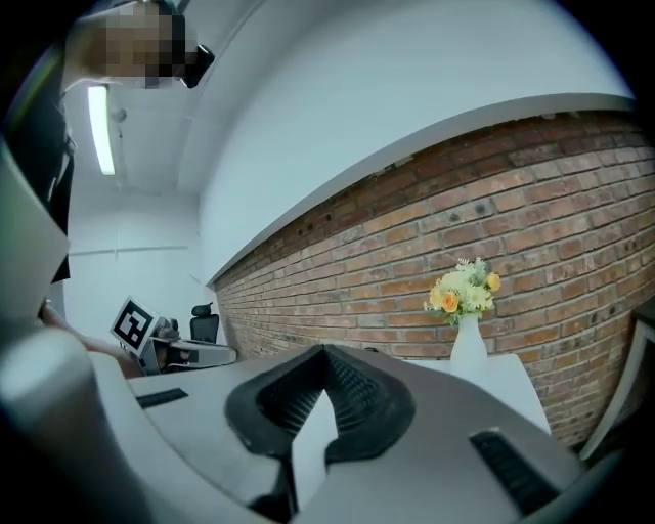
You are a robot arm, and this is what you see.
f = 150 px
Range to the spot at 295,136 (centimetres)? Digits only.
55.3
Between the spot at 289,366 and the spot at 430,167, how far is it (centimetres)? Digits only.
58.8
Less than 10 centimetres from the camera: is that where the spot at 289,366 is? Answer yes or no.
Yes
